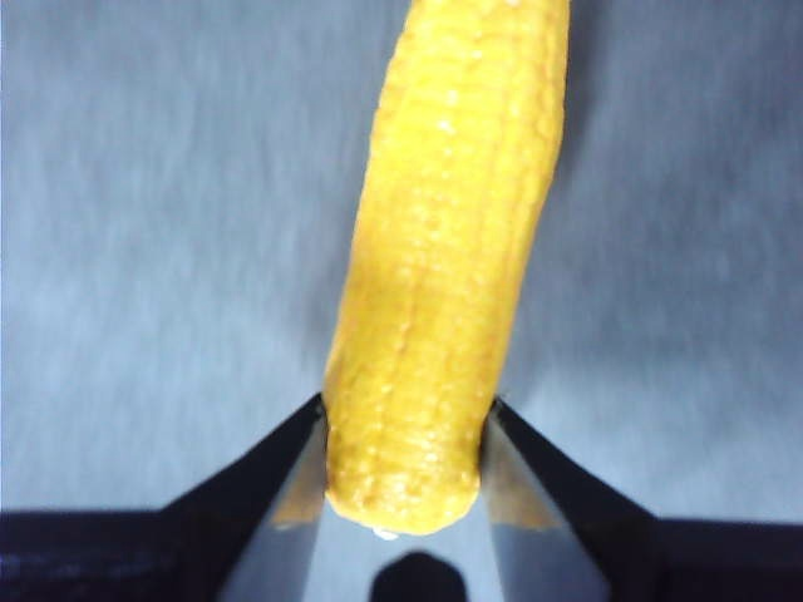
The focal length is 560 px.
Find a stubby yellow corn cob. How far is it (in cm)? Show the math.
Pixel: (469, 113)
Edges: (353, 240), (521, 274)
Span in pixels = √((521 - 353)² + (274 - 240)²) = 171 px
True span ≈ 3.6 cm
Distance = focal length · true span / span in pixels = 560 · 3.6 / 171 = 11.8 cm
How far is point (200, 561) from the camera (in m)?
0.072
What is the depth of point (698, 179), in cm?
14.0
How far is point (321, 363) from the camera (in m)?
0.163
